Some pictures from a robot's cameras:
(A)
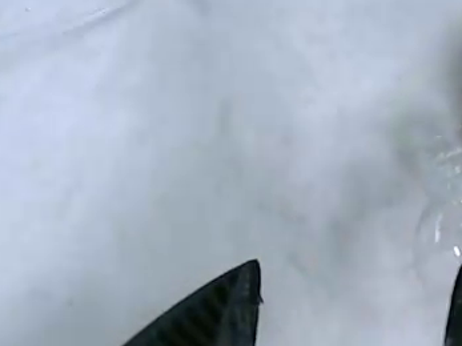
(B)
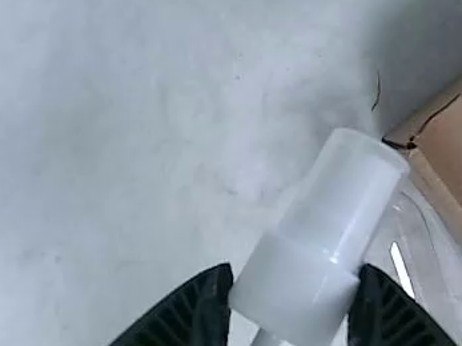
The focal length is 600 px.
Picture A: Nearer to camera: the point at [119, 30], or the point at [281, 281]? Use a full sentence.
Between the point at [119, 30] and the point at [281, 281], the one more in the foreground is the point at [281, 281].
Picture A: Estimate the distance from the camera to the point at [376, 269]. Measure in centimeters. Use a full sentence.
From the lens, the point at [376, 269] is about 19.0 centimetres away.
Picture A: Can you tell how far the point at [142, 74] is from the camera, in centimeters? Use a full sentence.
The point at [142, 74] sits 22.8 centimetres from the camera.
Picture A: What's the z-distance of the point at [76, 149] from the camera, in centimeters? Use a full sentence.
The camera is separated from the point at [76, 149] by 21.5 centimetres.
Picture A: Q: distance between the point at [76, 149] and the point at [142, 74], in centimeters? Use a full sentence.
The distance of the point at [76, 149] from the point at [142, 74] is about 3.7 centimetres.
